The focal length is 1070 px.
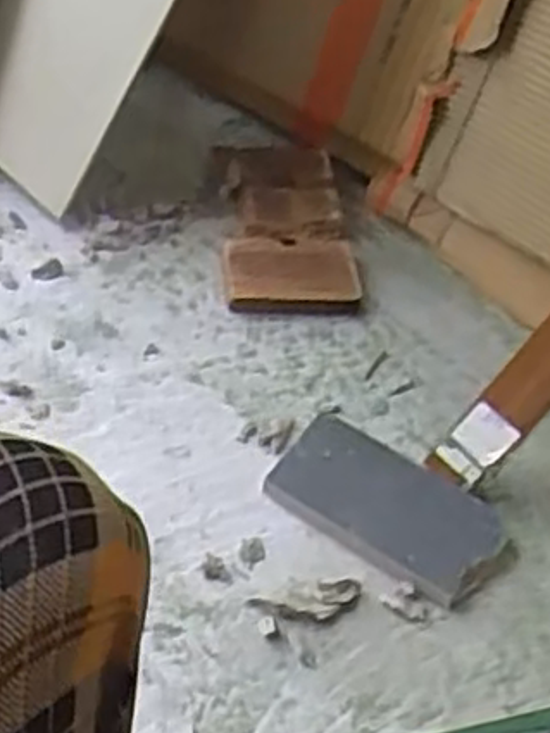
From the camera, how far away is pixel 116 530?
1.238 ft

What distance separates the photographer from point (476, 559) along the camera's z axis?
82.7 centimetres

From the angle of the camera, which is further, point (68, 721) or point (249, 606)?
point (249, 606)

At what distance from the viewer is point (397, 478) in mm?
857

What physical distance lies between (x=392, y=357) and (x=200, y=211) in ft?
0.755

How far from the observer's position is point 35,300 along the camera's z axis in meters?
0.927

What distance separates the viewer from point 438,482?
0.864 meters

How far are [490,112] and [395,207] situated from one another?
12.3 cm

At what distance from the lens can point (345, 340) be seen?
955mm

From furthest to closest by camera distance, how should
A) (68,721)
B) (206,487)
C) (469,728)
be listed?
(206,487) > (469,728) > (68,721)

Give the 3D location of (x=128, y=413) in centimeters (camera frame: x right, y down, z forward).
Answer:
(-12.2, 3.9, 87.8)

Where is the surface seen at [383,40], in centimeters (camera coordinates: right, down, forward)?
(9.6, -29.6, 99.3)

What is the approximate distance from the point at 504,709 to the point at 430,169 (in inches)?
19.13

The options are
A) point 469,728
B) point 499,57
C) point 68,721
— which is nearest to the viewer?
point 68,721

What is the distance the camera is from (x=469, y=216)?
1.016 m

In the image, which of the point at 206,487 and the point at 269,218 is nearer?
the point at 206,487

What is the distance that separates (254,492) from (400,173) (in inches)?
13.96

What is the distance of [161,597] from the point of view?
0.780 metres

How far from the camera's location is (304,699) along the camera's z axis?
0.754 m

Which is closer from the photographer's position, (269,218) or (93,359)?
(93,359)

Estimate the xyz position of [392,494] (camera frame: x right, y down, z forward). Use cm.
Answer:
(8.9, 9.9, 84.7)

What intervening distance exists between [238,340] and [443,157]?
256 millimetres

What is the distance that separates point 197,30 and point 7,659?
37.64 inches
